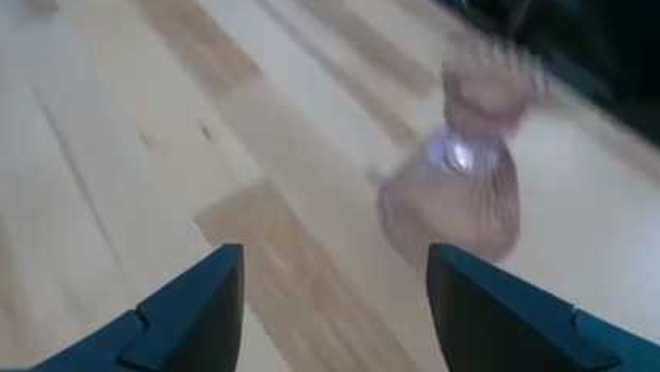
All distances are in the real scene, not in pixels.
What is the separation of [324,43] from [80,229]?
0.204 m

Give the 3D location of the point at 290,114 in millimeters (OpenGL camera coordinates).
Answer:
(-25, 45, -323)

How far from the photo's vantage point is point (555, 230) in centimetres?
27.3

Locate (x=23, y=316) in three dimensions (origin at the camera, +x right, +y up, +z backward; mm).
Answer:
(-148, -63, -238)

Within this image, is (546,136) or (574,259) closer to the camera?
(574,259)

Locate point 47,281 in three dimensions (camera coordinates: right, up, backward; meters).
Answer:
(-0.142, -0.048, -0.249)

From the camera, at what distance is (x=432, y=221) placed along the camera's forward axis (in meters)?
0.270

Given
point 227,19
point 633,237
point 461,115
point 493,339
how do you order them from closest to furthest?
1. point 493,339
2. point 461,115
3. point 633,237
4. point 227,19

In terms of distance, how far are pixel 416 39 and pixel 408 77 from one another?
4.2cm

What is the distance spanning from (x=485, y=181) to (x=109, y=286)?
18.7cm

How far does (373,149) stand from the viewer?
306 millimetres

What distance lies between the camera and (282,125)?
0.317 metres

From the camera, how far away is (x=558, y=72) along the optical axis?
340mm

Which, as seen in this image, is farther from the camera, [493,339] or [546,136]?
[546,136]

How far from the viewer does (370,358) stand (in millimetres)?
231

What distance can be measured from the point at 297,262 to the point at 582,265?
140 millimetres

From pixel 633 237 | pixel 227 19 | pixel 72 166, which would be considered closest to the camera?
pixel 633 237

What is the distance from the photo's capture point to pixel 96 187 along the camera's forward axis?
11.24 inches

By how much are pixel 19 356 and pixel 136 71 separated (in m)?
0.199

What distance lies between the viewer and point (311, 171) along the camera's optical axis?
0.295m

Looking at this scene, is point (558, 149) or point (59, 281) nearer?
point (59, 281)

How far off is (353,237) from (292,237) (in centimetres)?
3.1

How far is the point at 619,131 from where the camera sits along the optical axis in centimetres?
31.7
